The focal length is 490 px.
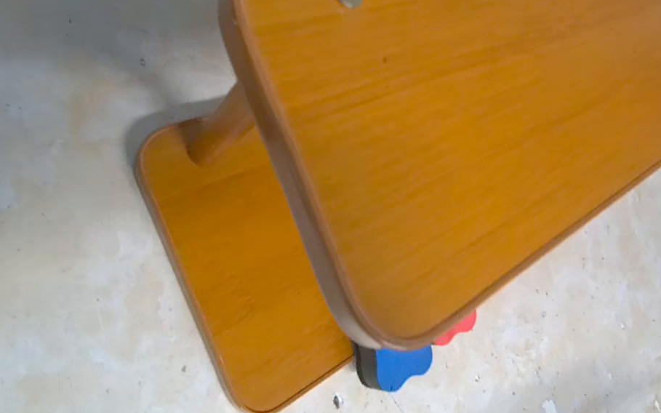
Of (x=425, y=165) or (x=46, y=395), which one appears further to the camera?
(x=46, y=395)

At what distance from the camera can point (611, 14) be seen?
0.183m

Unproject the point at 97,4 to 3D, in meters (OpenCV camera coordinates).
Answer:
(-0.107, -0.087, 0.238)

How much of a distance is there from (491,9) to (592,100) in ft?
0.170

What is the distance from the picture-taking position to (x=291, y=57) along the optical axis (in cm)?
11.1

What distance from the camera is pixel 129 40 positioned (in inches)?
9.53

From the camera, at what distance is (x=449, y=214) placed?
0.411 ft

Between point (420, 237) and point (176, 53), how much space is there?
0.600 feet

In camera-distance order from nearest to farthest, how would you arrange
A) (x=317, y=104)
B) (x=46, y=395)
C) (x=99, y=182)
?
1. (x=317, y=104)
2. (x=46, y=395)
3. (x=99, y=182)

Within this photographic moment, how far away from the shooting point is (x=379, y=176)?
0.117 m

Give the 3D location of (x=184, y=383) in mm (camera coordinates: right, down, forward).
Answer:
(-66, 77, 225)

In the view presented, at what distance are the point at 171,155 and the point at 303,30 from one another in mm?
138

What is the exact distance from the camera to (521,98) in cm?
14.7

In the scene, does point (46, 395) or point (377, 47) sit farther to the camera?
point (46, 395)

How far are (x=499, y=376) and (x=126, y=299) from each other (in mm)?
237

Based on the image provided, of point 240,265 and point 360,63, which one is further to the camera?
point 240,265

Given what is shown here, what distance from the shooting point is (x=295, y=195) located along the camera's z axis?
0.110 m

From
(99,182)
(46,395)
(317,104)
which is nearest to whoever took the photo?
(317,104)

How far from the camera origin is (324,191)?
109 mm

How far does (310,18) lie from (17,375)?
176 millimetres

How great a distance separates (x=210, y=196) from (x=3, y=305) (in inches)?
3.56

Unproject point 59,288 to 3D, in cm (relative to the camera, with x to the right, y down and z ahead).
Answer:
(-11.1, 3.2, 20.9)

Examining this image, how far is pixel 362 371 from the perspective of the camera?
0.253m
